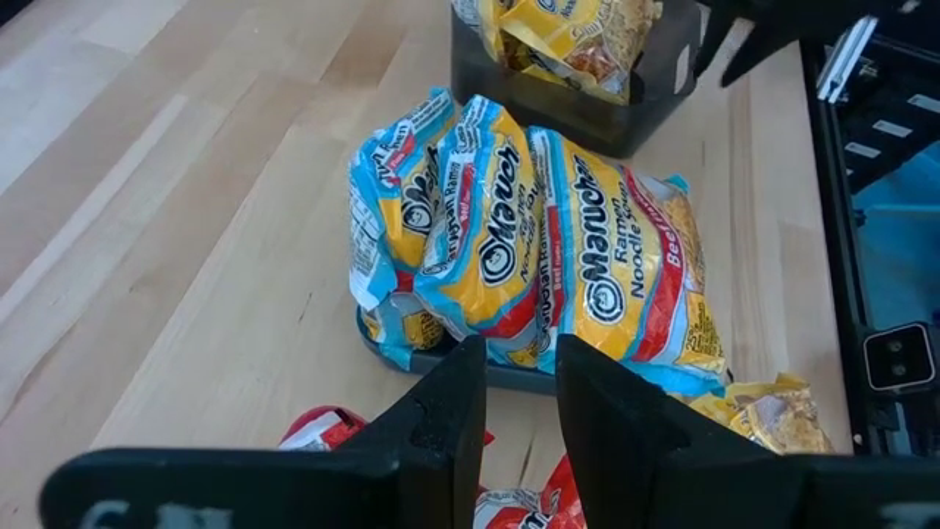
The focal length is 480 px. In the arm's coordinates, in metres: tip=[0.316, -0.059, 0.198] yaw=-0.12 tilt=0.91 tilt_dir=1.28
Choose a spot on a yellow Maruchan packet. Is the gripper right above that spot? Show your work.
Yellow Maruchan packet: pixel (475, 279)
Spot straight below the gripper: (419, 477)
Gap right in the picture ≈ 0.003 m
Gap up in the picture ≈ 0.056 m
Picture right, in the arm's axes = (cos(yaw), sin(yaw)) = (cos(-0.12), sin(-0.12)) = (0.993, -0.120)
Picture up, in the arm's axes = (-sin(yaw), cos(yaw)) = (0.120, 0.993)
Move = gap right × picture right + gap up × picture up = 0.003 × (0.993, -0.120) + 0.056 × (0.120, 0.993) = (0.010, 0.055) m
Goal = tip + move = (0.316, -0.059) + (0.010, 0.055) = (0.326, -0.004) m
Distance to move = √(0.010² + 0.055²) = 0.056 m
Lined up (within 0.02 m)? 0.056 ≥ 0.02, so no
